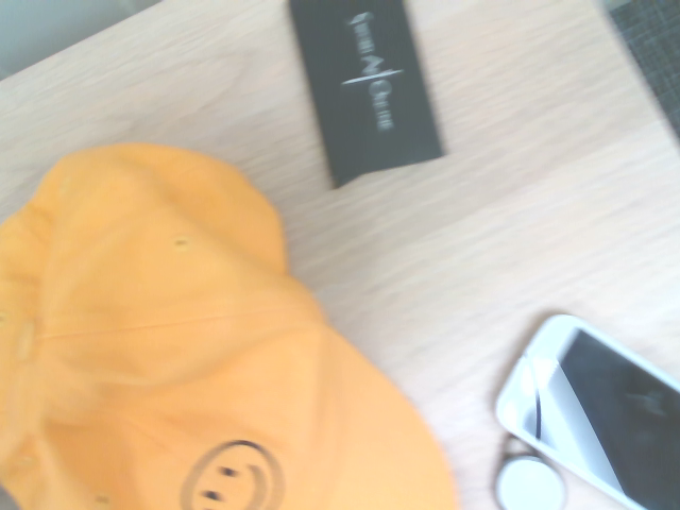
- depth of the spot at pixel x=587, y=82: 14 inches
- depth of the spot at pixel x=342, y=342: 13 inches
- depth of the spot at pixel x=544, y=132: 14 inches
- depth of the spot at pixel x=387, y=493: 13 inches
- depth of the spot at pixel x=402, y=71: 14 inches
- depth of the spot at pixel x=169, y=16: 14 inches
